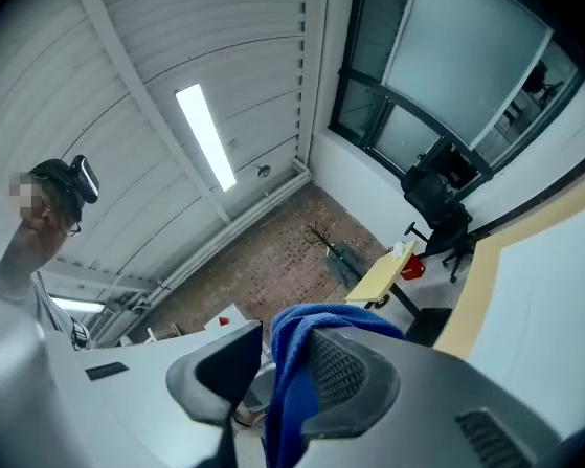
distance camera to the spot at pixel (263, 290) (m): 2.59
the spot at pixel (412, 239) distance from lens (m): 2.27
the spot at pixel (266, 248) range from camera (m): 2.86
